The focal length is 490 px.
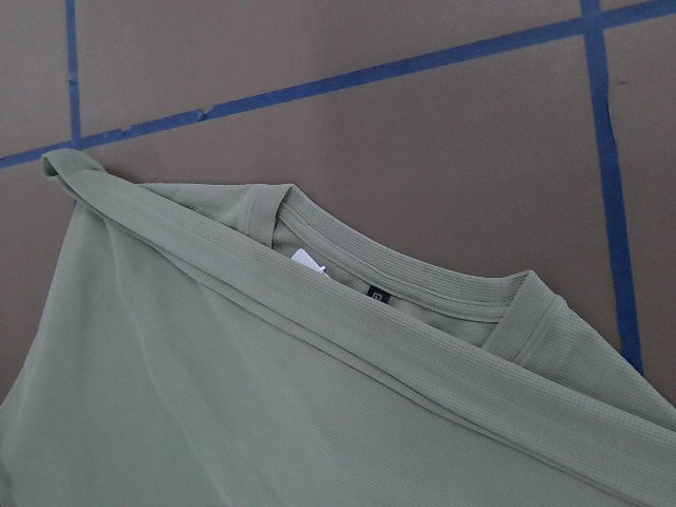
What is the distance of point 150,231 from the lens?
1.220ft

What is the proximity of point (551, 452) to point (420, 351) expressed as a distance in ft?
0.30

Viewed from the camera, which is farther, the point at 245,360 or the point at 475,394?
the point at 245,360

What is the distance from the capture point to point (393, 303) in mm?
310

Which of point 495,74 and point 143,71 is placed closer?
point 495,74

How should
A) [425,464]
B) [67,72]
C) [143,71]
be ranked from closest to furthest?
[425,464] < [143,71] < [67,72]

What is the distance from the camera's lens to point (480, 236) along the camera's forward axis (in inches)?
11.62

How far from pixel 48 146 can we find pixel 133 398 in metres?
0.23

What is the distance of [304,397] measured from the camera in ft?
1.06

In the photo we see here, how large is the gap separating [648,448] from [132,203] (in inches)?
14.69

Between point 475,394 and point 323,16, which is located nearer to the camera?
point 475,394

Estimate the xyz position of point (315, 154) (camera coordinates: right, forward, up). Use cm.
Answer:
(-1.6, 33.2, 6.6)

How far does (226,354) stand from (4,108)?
1.027 feet

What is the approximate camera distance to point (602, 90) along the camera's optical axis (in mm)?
276

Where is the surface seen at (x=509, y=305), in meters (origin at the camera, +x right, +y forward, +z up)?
(0.100, 0.287, -0.032)

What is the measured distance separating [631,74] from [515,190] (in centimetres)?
8.7

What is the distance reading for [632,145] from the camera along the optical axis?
10.62 inches

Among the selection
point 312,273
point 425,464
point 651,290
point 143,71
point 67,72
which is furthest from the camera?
point 67,72

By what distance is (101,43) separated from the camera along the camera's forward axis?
15.88 inches

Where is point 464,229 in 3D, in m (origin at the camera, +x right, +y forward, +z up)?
(0.076, 0.298, 0.014)

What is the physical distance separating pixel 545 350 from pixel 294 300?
15.8cm

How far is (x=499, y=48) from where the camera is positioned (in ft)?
0.97

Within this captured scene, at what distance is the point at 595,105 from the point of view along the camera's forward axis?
0.28 metres
